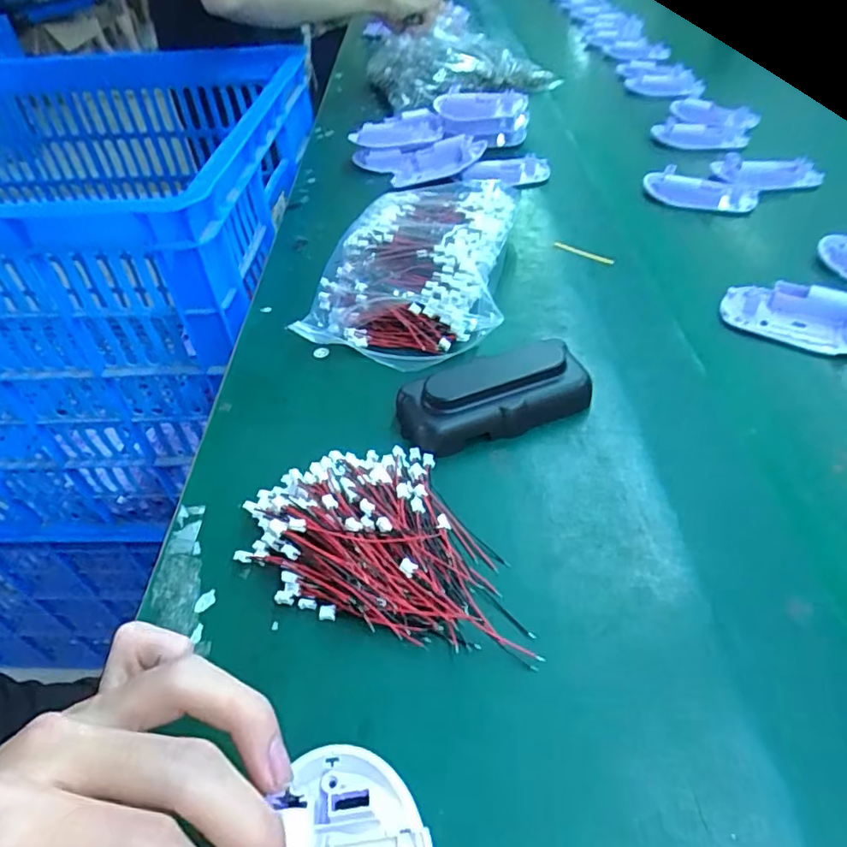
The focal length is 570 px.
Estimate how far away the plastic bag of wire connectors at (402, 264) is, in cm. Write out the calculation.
Edges: (290, 324), (501, 323)
Actual span ≈ 15.6 cm
Span in pixels = √((501 − 290)² + (324 − 323)²) = 211 px
Depth = focal length × actual span / span in pixels = 570 × 15.6 / 211 = 42.1 cm
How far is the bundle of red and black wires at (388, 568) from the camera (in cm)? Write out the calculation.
Edges: (244, 502), (541, 659)
Actual span ≈ 16.0 cm
Span in pixels = √((541 − 244)² + (659 − 502)²) = 336 px
Depth = focal length × actual span / span in pixels = 570 × 16.0 / 336 = 27.1 cm
